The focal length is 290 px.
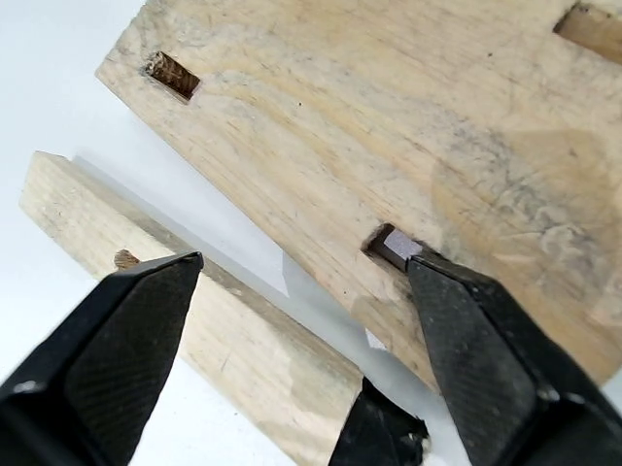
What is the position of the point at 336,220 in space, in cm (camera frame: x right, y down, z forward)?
(0.9, -1.0, 10.1)

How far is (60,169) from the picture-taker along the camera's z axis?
0.167 metres

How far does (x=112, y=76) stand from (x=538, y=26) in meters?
0.174

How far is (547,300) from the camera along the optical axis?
81 mm

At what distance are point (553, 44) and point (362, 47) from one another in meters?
0.062

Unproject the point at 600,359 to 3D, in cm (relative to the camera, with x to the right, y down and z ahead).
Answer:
(7.6, 2.9, 7.6)

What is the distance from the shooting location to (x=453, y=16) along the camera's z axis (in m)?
0.101

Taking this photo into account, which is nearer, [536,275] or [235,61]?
[536,275]

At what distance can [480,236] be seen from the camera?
0.087 metres

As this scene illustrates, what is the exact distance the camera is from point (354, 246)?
9.9 cm

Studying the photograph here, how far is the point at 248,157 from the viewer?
0.372 feet

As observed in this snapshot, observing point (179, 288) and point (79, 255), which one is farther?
point (79, 255)

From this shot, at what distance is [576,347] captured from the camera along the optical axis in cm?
7.8

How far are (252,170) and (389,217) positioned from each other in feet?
0.181

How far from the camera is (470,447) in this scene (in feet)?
0.216

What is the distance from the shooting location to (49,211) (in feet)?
0.545

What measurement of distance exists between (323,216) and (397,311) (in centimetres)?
4.0

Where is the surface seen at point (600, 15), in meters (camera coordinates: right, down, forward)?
(0.094, -0.076, 0.092)

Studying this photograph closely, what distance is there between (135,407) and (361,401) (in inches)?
2.66

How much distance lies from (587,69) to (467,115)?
0.039 metres
